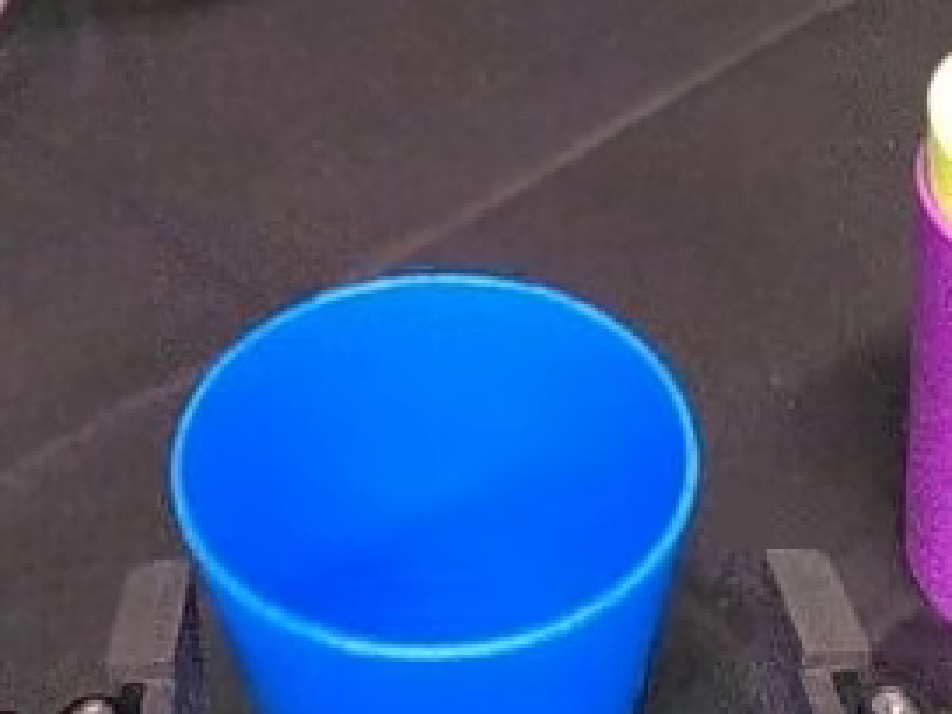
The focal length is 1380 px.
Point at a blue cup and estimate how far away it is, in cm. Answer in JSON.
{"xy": [435, 470], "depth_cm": 21.0}
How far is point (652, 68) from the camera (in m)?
0.399
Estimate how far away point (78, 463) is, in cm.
28.2
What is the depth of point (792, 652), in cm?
16.3
